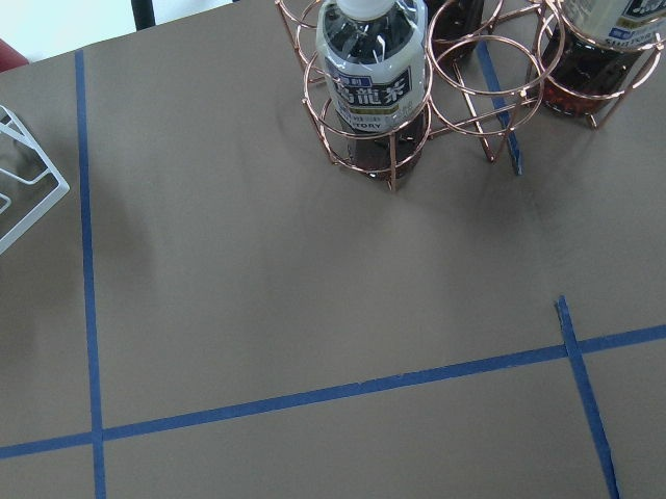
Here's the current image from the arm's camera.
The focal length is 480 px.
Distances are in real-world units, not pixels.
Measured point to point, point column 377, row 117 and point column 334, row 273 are one hundred fifty-five millimetres apart.
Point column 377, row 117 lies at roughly three hundred three millimetres from the camera.
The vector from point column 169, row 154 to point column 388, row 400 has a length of three hundred eight millimetres.
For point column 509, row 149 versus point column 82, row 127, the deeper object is point column 82, row 127.
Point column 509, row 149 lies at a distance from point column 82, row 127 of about four hundred eighteen millimetres.
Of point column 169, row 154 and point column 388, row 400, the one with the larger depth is point column 169, row 154.
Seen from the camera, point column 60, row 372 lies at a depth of four hundred thirty-nine millimetres.
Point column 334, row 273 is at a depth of four hundred sixteen millimetres.
